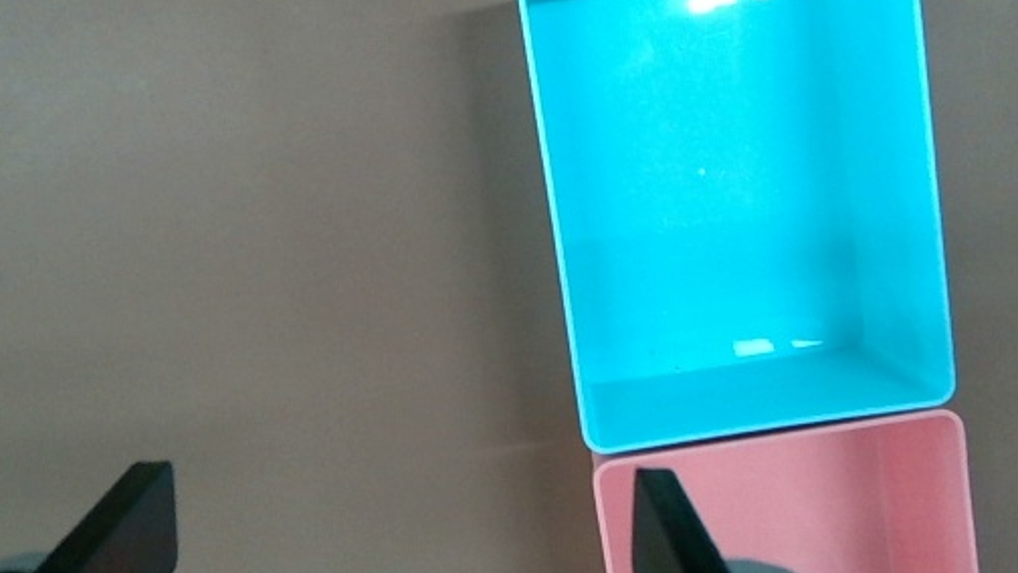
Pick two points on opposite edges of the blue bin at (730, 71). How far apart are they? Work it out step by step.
True size ≈ 25.1 cm
Opposite edges: (551, 204), (932, 149)
Size in the image = sqrt((932 - 551)^2 + (204 - 149)^2) = 385 px
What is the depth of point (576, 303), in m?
0.594
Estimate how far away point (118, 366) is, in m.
0.608
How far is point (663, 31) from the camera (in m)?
0.572
